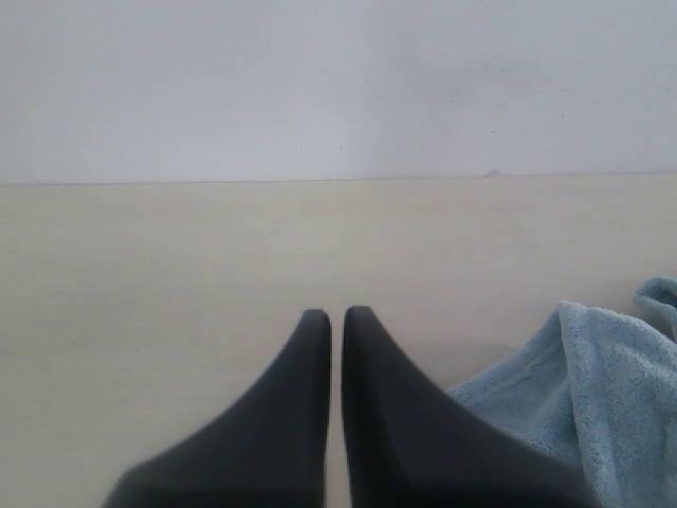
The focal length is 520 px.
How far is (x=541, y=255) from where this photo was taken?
0.554 metres

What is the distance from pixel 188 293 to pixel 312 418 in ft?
1.374

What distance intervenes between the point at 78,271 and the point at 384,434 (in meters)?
0.495

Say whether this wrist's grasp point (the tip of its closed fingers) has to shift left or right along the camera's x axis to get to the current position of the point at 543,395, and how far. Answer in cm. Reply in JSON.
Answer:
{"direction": "right", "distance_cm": 14.6}

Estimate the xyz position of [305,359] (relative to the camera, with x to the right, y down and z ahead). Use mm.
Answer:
(-5, 22, 90)

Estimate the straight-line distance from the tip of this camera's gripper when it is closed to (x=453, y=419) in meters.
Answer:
0.051

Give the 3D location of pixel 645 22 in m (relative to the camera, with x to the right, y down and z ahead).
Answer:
(0.389, -0.262, 0.663)

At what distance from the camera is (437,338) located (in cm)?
42.8

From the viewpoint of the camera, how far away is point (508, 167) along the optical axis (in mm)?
742

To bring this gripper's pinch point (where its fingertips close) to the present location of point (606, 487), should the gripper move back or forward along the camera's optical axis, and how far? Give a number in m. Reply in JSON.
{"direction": "forward", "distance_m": 0.185}

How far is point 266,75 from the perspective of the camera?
62.3 cm

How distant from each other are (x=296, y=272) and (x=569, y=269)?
0.907ft

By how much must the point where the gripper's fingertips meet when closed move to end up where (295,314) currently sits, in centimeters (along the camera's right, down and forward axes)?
(-3.7, 4.0, 32.7)

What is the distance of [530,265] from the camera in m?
0.535

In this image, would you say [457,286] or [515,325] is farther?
[457,286]

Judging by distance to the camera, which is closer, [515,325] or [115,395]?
[115,395]

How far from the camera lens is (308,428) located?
0.068 meters

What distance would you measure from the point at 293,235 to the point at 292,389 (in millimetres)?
493

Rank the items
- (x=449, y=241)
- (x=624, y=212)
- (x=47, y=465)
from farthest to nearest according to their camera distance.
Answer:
(x=624, y=212)
(x=449, y=241)
(x=47, y=465)

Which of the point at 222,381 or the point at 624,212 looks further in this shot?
the point at 624,212

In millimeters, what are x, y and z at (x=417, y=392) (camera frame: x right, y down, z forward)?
(12, 25, 80)

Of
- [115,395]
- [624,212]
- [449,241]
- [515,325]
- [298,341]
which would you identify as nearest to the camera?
[298,341]

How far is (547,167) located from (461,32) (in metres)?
0.244

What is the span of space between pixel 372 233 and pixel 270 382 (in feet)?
1.644

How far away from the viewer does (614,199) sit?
0.689m

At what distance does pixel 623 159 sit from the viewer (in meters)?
0.765

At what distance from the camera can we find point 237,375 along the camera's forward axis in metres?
0.383
